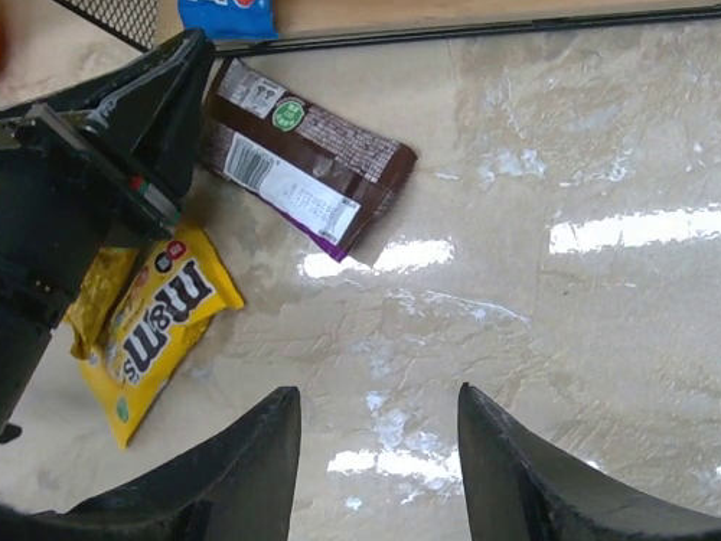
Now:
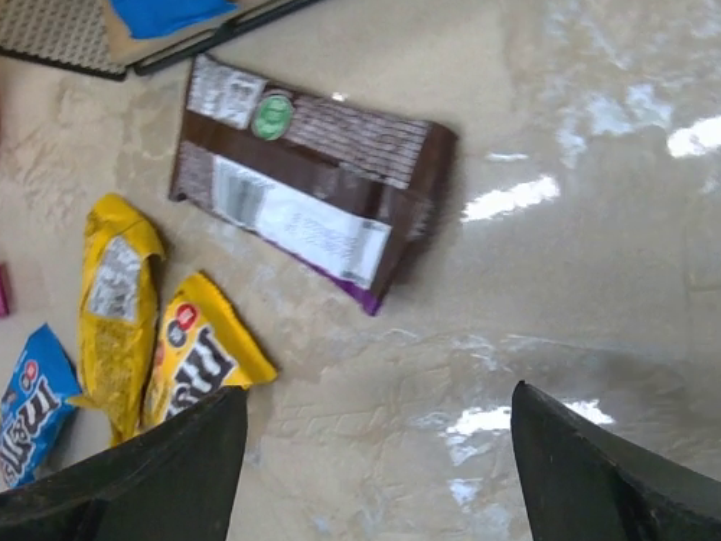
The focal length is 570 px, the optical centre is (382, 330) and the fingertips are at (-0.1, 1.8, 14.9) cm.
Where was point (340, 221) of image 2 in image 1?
[326, 195]
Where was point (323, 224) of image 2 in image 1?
[314, 194]
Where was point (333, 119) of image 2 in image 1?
[334, 126]
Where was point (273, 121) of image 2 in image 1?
[288, 118]
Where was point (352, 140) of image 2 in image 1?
[345, 143]
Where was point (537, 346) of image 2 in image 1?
[443, 300]
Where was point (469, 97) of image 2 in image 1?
[428, 134]
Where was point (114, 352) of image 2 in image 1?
[97, 272]
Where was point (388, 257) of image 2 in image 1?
[355, 225]
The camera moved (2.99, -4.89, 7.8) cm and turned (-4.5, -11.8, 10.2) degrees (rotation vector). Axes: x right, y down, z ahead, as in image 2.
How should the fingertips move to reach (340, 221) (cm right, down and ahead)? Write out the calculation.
In image 1: (326, 195)
Lens distortion: small
Corrected for the turn = (326, 195) rotated by (4.5, 11.8, -10.2) degrees = (416, 149)
Shift in x = 416 − 340 = 76 px
Pixels from centre = 416 − 382 = 34 px
Depth = (focal length × move right − pixels from centre × move ahead) / shift = (570 × 2.99 − 34 × 7.8) / 76 = (1704.3 − 265.2) / 76 = 1439.1 / 76 = 18.9 cm
Right of the camera = (x − centre x) × depth / focal length = (340 − 382) × 18.9 / 570 = -1.4 cm
Down from the camera = (y − centre y) × depth / focal length = (221 − 330) × 18.9 / 570 = -3.6 cm
Offset = (right, down, depth) − fingertips = (-1.4, -3.6, 18.9) − (-0.1, 1.8, 14.9) = (-1.3, -5.4, 4.0) cm
Would the fingertips close on that exact spot? no
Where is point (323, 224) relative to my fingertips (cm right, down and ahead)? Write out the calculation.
In image 1: (314, 194)
Lens distortion: small
Corrected for the turn = (314, 194) rotated by (4.5, 11.8, -10.2) degrees = (404, 151)
Shift in x = 404 − 323 = 81 px
Pixels from centre = 404 − 382 = 22 px
Depth = (focal length × move right − pixels from centre × move ahead) / shift = (570 × 2.99 − 22 × 7.8) / 81 = (1704.3 − 171.6) / 81 = 1532.7 / 81 = 18.9 cm
Right of the camera = (x − centre x) × depth / focal length = (323 − 382) × 18.9 / 570 = -2.0 cm
Down from the camera = (y − centre y) × depth / focal length = (224 − 330) × 18.9 / 570 = -3.5 cm
Offset = (right, down, depth) − fingertips = (-2.0, -3.5, 18.9) − (-0.1, 1.8, 14.9) = (-1.9, -5.3, 4.0) cm
Would the fingertips close on that exact spot? no
